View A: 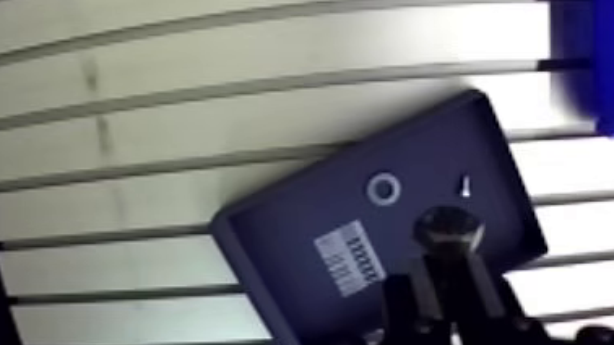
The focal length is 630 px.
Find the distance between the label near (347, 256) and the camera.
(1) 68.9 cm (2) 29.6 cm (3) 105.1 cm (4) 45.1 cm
(4)
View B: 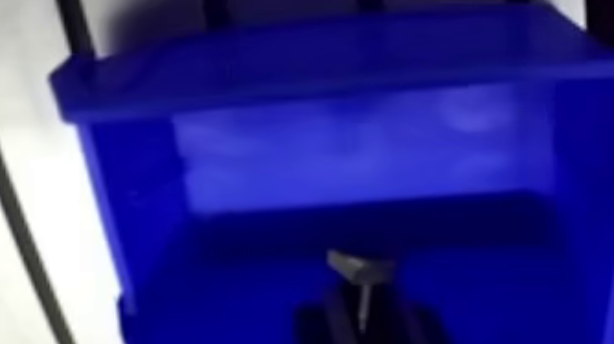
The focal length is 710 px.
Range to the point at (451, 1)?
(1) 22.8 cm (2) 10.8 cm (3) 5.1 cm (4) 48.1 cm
(1)
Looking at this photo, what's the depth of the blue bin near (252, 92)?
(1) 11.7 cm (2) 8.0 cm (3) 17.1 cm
(3)
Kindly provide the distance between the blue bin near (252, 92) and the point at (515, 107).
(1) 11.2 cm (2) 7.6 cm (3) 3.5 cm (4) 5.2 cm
(1)
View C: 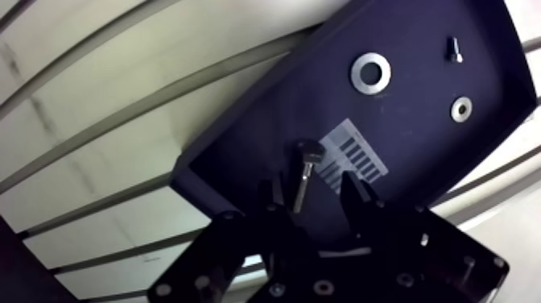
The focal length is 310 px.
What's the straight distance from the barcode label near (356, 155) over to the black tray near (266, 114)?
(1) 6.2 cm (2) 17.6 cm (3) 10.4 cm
(1)
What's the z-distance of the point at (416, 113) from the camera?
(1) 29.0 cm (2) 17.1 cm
(2)
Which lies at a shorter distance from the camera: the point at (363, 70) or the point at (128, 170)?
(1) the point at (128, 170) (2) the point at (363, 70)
(2)
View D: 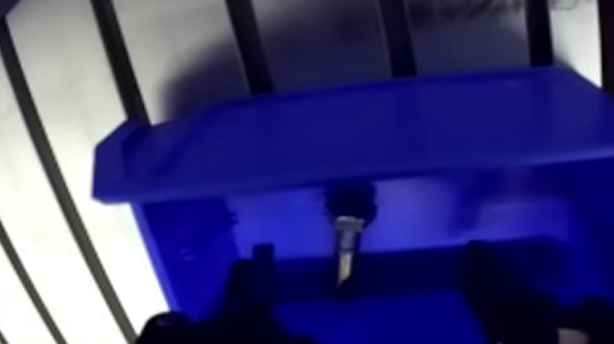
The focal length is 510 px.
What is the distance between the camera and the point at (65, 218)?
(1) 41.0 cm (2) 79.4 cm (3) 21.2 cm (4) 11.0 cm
(3)
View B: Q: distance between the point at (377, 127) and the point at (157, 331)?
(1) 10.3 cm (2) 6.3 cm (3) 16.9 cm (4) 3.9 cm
(1)
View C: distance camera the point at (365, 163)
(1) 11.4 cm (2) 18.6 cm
(2)
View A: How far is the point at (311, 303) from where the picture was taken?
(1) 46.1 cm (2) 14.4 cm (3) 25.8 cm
(1)
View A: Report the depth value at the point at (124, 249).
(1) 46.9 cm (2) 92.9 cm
(1)
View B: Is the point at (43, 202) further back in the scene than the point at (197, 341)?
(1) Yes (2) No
(1)
